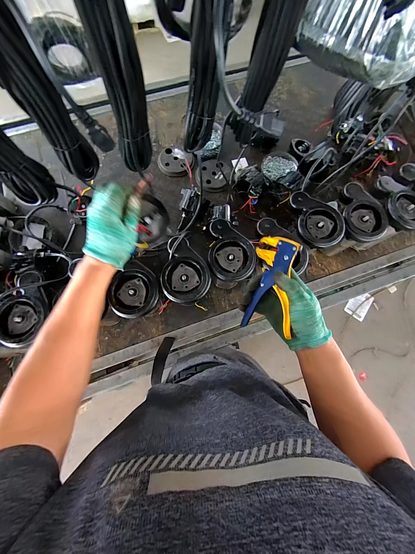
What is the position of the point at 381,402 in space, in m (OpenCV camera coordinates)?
(1.131, 0.816, 1.390)

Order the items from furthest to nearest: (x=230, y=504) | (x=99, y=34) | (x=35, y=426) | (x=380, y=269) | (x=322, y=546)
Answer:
1. (x=380, y=269)
2. (x=35, y=426)
3. (x=99, y=34)
4. (x=230, y=504)
5. (x=322, y=546)

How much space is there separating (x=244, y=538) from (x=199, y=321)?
0.52 m

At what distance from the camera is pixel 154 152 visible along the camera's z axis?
812 millimetres

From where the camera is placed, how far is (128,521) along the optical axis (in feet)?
0.57

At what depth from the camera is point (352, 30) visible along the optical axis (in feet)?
0.95

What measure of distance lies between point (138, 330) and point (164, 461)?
18.52 inches

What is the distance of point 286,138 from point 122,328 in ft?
2.92

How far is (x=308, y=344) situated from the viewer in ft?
1.09

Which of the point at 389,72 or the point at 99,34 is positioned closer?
the point at 99,34

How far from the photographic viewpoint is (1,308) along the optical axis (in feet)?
1.62

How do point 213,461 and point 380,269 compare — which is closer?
point 213,461

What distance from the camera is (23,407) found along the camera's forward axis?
0.26 metres

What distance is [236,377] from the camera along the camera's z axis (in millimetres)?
398

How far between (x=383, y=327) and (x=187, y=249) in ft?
5.04

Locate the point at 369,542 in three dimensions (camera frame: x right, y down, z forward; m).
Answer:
(0.120, 0.197, 0.159)

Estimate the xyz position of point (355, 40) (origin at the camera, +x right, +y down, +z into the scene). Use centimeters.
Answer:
(20.4, -32.6, 29.6)

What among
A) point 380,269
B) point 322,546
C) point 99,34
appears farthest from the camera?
point 380,269

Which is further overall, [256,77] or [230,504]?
[256,77]

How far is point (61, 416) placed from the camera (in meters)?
0.29

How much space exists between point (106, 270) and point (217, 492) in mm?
303

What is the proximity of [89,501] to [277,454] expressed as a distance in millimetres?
184

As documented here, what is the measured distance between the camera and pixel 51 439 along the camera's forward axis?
0.27 metres
